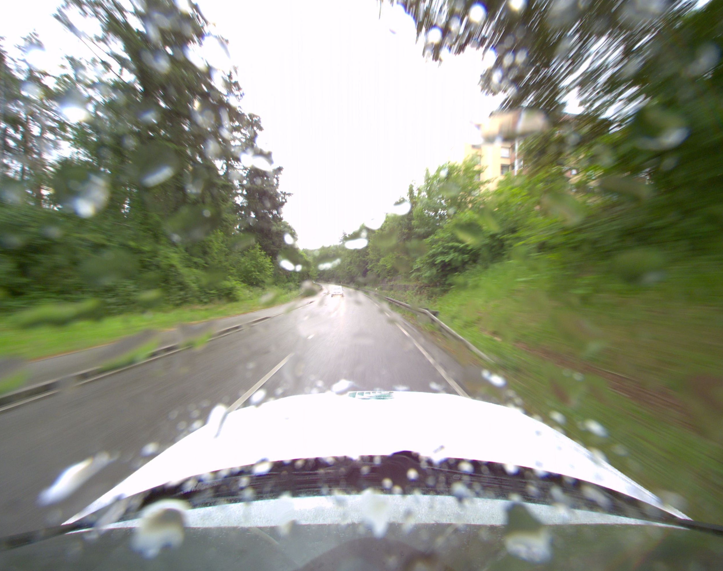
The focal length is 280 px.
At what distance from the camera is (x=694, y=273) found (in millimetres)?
4587

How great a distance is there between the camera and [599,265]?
690 centimetres

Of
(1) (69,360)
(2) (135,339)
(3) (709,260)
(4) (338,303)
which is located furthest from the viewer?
(4) (338,303)

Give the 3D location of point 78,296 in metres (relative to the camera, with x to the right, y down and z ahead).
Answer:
(-12.21, 0.45, 12.34)

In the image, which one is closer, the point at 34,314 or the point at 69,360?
the point at 69,360

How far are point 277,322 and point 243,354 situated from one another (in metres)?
6.51

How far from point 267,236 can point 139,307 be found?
114ft

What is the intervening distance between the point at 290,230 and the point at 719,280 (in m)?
61.6

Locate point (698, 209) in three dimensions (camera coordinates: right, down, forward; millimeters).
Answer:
(5800, -1283, 4670)

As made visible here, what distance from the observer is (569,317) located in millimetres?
5995

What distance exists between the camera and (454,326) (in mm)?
9489

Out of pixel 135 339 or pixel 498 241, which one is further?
pixel 498 241

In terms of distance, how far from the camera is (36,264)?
12157mm

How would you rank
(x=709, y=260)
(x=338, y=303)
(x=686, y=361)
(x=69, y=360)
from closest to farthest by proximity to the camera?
1. (x=686, y=361)
2. (x=709, y=260)
3. (x=69, y=360)
4. (x=338, y=303)

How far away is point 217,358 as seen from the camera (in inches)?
252

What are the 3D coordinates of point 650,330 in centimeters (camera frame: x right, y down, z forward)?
(469, 72, 443)

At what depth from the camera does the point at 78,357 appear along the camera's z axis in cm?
598

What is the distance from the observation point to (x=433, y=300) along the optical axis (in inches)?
623

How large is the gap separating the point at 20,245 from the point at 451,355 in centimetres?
1756

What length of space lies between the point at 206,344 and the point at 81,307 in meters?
8.94

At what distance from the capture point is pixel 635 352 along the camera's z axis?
4328 millimetres

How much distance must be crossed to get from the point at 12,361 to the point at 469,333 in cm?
956
